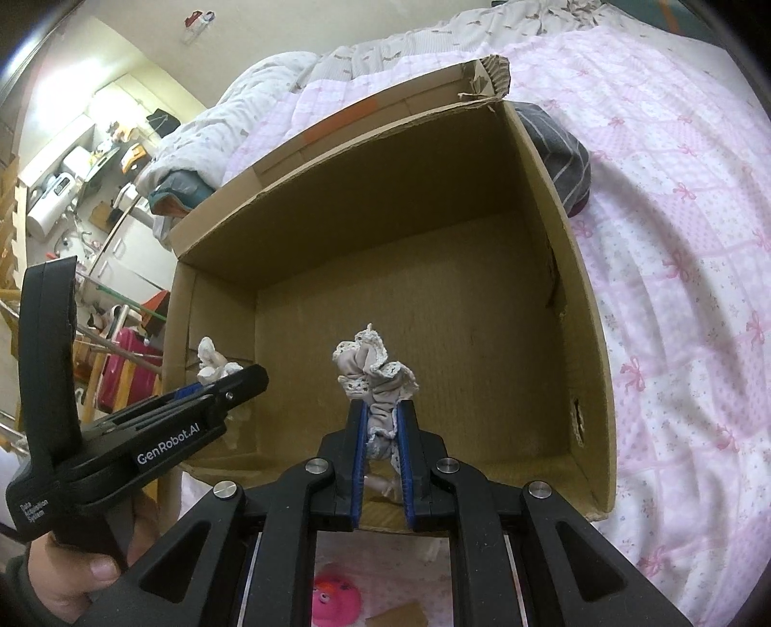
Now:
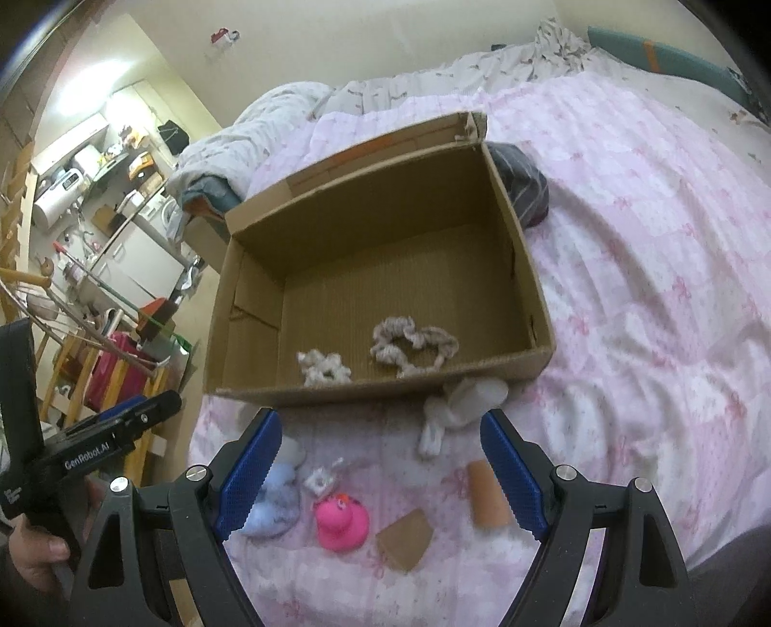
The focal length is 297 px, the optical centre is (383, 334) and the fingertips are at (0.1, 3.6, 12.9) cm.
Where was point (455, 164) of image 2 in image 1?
[464, 132]
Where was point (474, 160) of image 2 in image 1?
[493, 126]
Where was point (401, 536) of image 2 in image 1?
[393, 623]
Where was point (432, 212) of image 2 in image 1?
[437, 204]
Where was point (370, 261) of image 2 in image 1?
[356, 272]
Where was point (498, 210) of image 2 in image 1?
[532, 200]
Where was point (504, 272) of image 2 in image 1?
[539, 294]
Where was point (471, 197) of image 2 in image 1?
[492, 180]
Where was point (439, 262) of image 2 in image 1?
[448, 273]
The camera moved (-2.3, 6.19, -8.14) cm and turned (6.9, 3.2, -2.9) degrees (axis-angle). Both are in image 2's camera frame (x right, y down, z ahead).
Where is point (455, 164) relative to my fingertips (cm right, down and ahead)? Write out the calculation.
Match in image 1: (464, 132)
Lens distortion: too large to triangulate
Estimated depth ≈ 22.5 cm
Right of the camera ≈ 6.4 cm
Down from the camera ≈ -15.0 cm
Offset = (right, down, depth) − fingertips = (6.4, -15.0, 22.5) − (0.1, 3.6, 12.9) = (6.3, -18.6, 9.6) cm
Between the fingers? no
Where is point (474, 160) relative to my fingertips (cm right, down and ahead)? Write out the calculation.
Match in image 1: (493, 126)
Lens distortion: too large to triangulate
Estimated depth ≈ 21.9 cm
Right of the camera ≈ 8.0 cm
Down from the camera ≈ -15.3 cm
Offset = (right, down, depth) − fingertips = (8.0, -15.3, 21.9) − (0.1, 3.6, 12.9) = (7.9, -18.9, 9.0) cm
Between the fingers? no
